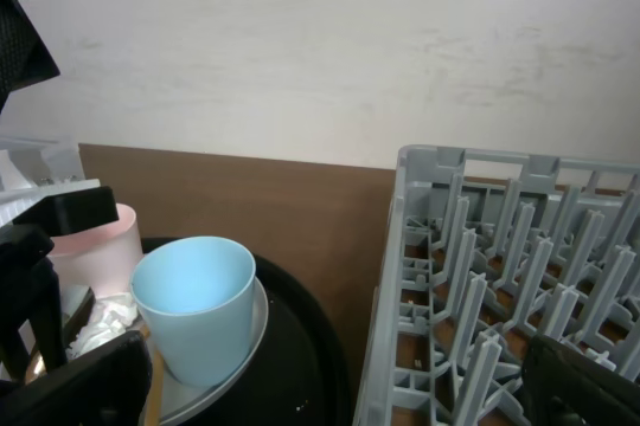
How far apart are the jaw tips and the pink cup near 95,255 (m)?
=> 0.235 m
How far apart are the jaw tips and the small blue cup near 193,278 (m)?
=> 0.208 m
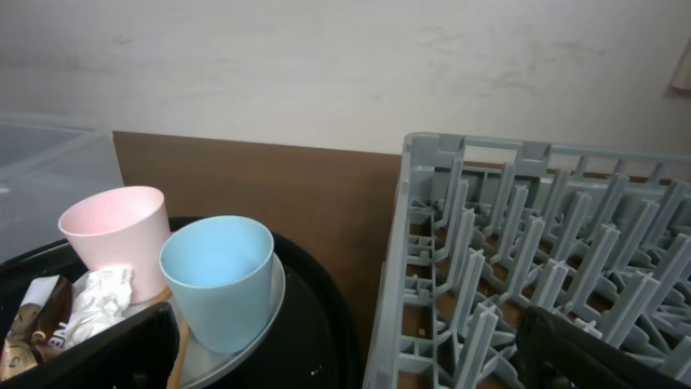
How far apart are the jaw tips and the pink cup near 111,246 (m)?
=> 0.244 m
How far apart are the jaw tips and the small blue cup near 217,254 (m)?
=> 0.208 m
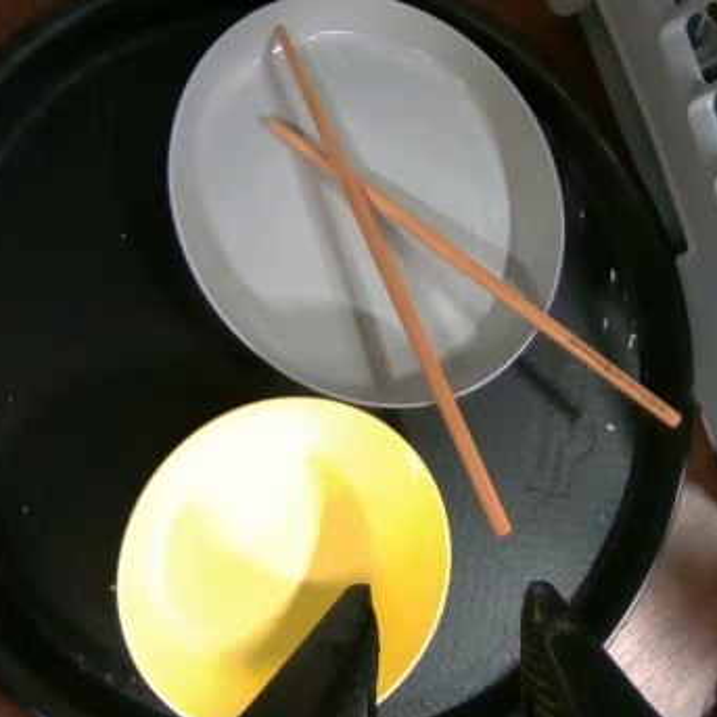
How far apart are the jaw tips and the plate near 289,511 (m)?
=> 0.204 m
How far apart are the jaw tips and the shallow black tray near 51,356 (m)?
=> 0.224 m
